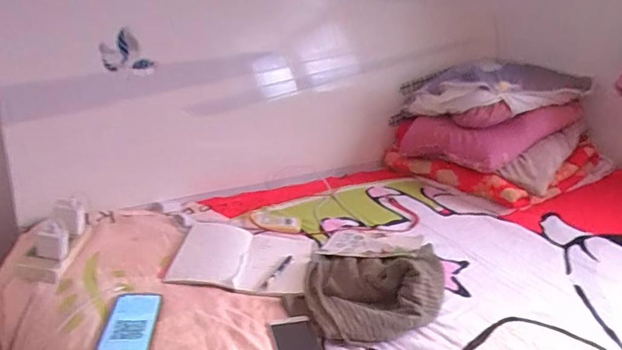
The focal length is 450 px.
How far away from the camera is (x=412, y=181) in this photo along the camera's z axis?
1.383m

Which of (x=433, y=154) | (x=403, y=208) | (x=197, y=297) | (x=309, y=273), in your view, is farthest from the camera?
(x=433, y=154)

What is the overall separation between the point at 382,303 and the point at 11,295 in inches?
25.80

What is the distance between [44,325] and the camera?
2.409 feet

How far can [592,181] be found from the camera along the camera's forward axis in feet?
4.720

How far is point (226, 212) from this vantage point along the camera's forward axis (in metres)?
1.123

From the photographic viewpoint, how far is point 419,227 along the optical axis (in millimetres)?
1111

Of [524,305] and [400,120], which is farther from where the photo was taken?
[400,120]

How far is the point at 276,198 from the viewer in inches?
48.39

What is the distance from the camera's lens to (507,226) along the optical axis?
3.815 ft

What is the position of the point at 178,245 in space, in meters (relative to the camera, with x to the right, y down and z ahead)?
(-0.277, 0.147, 0.938)

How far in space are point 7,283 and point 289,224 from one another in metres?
0.566

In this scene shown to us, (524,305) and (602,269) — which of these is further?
(602,269)

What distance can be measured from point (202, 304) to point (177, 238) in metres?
0.211

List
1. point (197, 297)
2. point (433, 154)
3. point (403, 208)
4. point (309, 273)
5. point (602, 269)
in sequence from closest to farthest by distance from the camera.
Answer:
point (197, 297)
point (309, 273)
point (602, 269)
point (403, 208)
point (433, 154)

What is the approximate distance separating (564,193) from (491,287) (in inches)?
25.41

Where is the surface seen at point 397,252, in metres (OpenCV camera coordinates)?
(0.177, 0.157, 0.915)

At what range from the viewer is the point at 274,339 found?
75.9 centimetres

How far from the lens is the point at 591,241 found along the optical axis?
3.628 feet

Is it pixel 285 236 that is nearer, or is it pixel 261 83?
pixel 285 236

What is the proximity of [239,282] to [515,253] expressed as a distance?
64.0 cm

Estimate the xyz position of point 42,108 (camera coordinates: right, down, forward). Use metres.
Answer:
(-0.613, -0.152, 1.026)

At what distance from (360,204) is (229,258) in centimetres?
43.2
